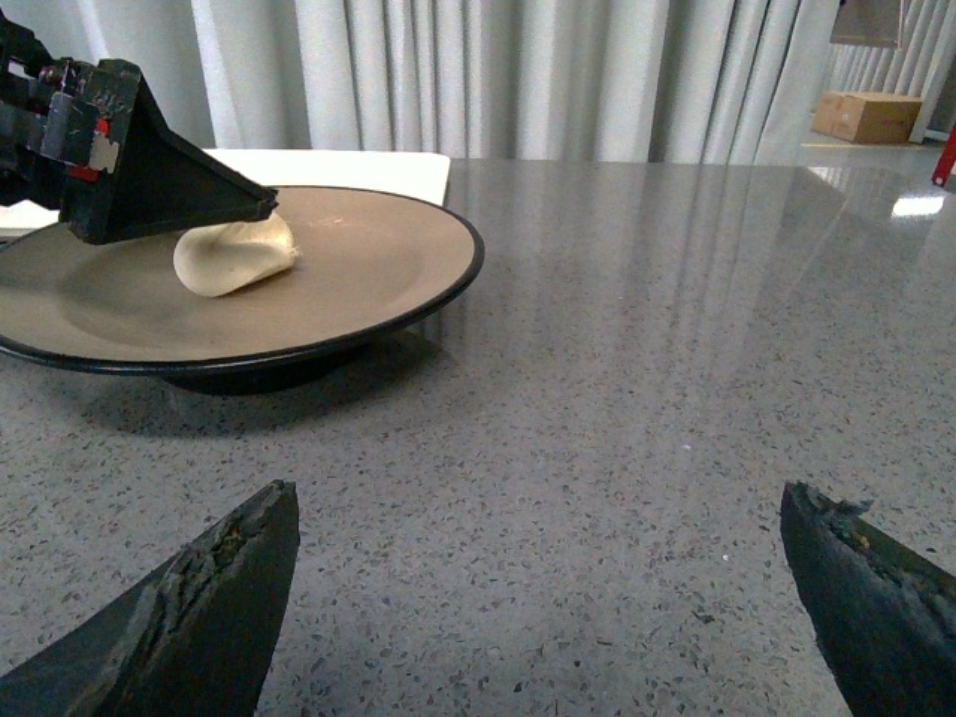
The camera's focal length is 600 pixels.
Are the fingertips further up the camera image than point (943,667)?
Yes
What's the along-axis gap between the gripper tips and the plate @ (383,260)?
Around 23.2 cm
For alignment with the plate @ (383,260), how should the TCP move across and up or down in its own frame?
Left: 6.0 cm / down: 4.2 cm
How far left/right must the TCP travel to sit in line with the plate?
Left: 6.0 cm
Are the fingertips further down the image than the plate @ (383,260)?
Yes
